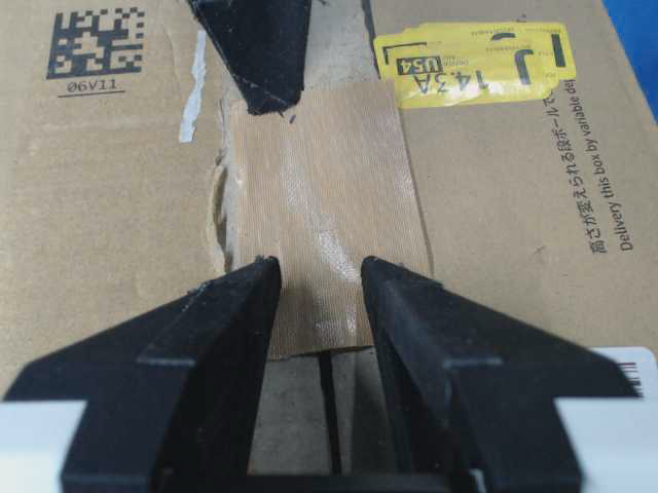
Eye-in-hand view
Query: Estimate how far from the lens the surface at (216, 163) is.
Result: Approximately 7.5 inches.
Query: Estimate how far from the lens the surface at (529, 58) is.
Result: Approximately 8.4 inches.
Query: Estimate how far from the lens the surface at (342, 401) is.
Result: Approximately 6.3 inches.
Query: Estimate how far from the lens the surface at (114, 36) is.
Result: Approximately 8.5 inches.
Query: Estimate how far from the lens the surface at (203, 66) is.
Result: Approximately 8.2 inches.
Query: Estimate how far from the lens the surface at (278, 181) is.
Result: Approximately 7.4 inches.
